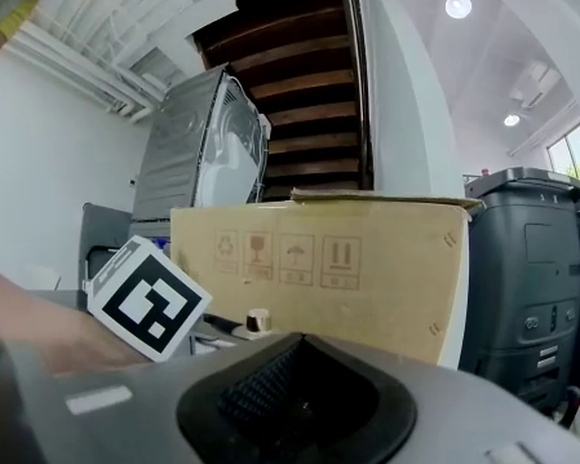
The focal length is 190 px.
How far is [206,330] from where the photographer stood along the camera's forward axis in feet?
0.571

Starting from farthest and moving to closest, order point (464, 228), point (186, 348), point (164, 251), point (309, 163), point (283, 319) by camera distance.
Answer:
point (309, 163)
point (164, 251)
point (283, 319)
point (464, 228)
point (186, 348)

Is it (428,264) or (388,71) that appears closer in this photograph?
(428,264)

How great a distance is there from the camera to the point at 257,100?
156.9cm

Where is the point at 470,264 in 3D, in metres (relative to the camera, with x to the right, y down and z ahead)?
(0.648, 0.111, 0.534)

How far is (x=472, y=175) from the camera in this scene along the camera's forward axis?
4363mm

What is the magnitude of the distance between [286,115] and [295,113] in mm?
88

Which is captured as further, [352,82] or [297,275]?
[352,82]

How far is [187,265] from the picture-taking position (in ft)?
1.152

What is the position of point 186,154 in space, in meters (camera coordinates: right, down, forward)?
(-0.462, -0.346, 0.798)

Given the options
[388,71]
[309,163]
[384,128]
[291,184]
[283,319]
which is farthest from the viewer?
[291,184]

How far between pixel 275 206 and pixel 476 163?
7.060 meters

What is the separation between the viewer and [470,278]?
1.721 feet

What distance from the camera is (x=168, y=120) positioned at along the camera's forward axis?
901 millimetres

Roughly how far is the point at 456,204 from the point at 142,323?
1.136 feet

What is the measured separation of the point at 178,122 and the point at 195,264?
89.8 centimetres

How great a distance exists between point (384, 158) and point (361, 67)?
2.610 feet

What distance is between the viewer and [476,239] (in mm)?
518

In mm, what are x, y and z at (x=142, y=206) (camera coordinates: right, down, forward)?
(-735, -134, 859)

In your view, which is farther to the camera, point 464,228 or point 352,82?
point 352,82

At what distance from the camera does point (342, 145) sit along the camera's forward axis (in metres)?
1.704

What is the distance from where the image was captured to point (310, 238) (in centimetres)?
26.2

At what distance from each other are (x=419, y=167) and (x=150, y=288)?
0.656 m
